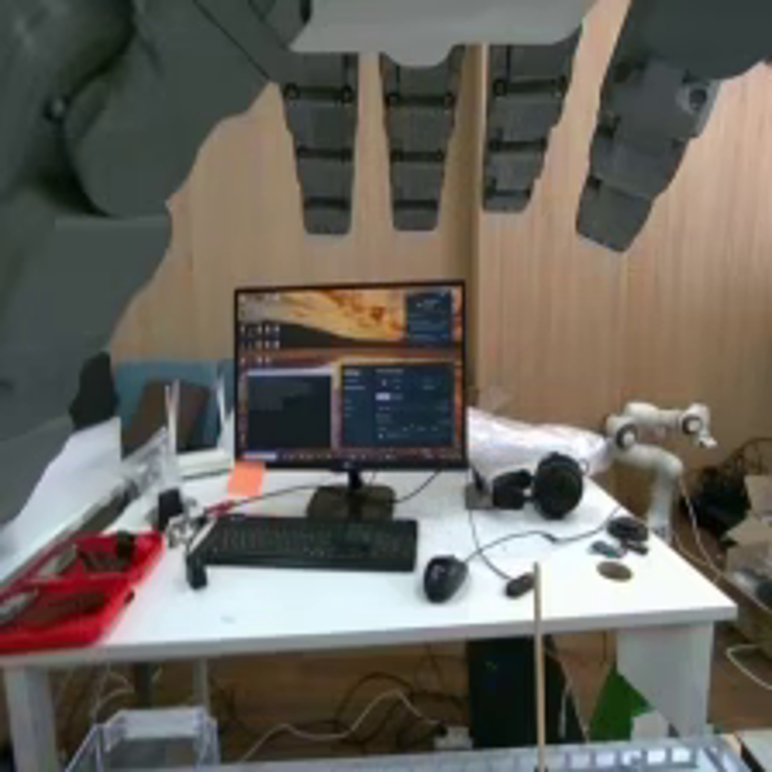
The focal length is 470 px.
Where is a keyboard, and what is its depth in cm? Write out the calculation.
Position in the image: (308, 542)
Edge pixels: (205, 539), (415, 546)
Apparent span = √((415 - 205)² + (546 - 539)²) = 210 px
Physical span ≈ 41.9 cm
Depth = focal length × physical span / apparent span = 470 × 41.9 / 210 = 93.8 cm
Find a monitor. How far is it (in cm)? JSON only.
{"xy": [349, 377], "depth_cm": 105.2}
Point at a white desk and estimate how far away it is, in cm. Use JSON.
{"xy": [566, 594], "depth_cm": 77.9}
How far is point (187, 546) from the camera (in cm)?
94.7
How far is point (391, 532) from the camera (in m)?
0.947
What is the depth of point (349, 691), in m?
1.662
